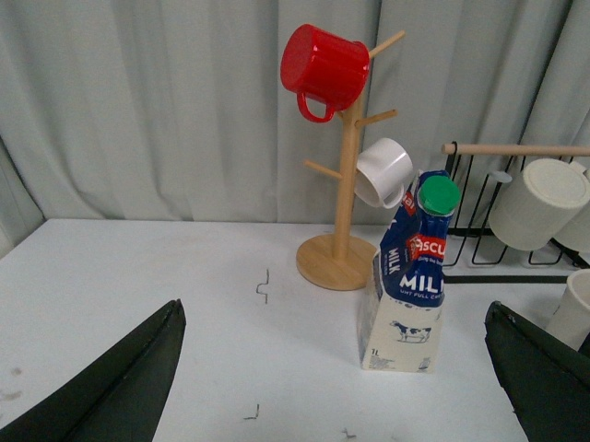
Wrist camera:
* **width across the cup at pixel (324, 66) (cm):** 8.9
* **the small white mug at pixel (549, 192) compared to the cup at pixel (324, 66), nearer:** cup
